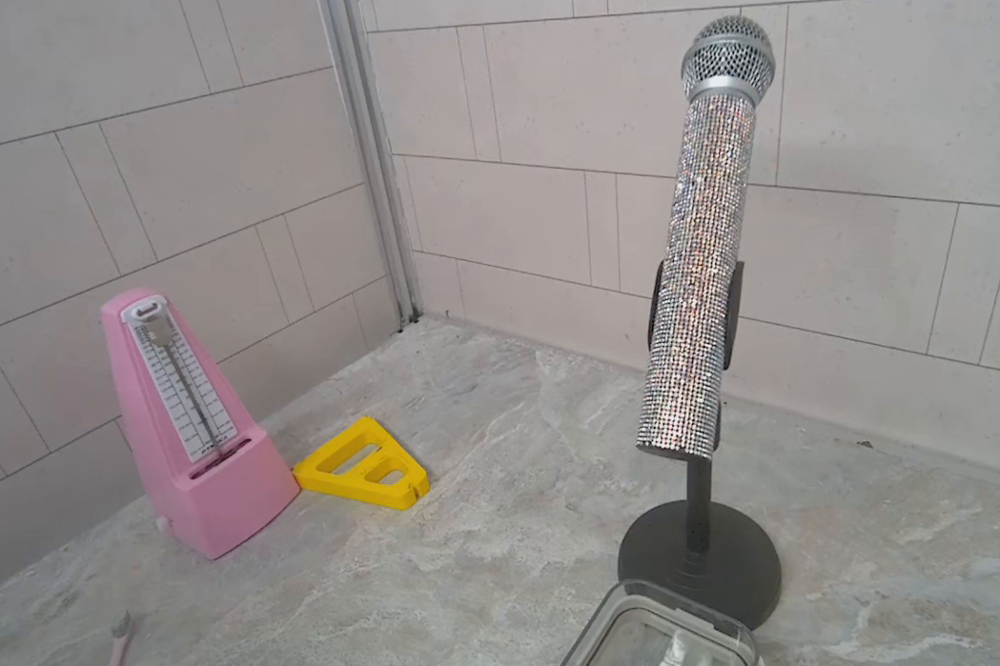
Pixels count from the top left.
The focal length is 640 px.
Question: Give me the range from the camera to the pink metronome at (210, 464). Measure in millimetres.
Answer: 532 millimetres.

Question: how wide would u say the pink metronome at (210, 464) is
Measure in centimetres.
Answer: 9.1 centimetres.

